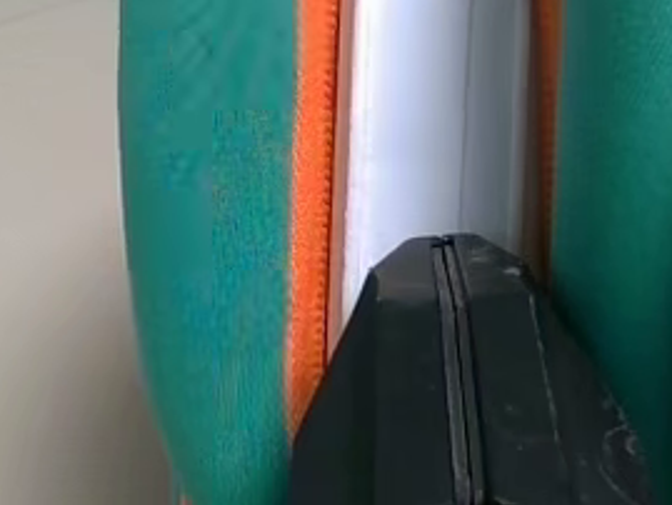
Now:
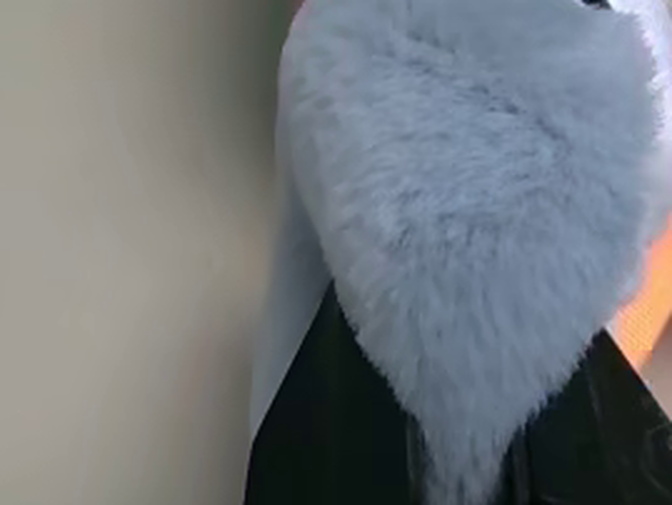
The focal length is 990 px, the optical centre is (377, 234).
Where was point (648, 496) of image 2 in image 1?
on the gripper
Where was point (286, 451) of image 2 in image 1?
on the gripper
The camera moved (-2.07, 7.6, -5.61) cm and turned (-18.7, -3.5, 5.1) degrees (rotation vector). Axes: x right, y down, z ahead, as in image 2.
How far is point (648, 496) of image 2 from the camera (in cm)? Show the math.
Match in image 1: it moves with the camera, so can't triangulate
Estimated depth ≈ 8.1 cm
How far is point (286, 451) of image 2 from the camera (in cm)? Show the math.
Match in image 1: it moves with the camera, so can't triangulate
Estimated depth ≈ 8.8 cm
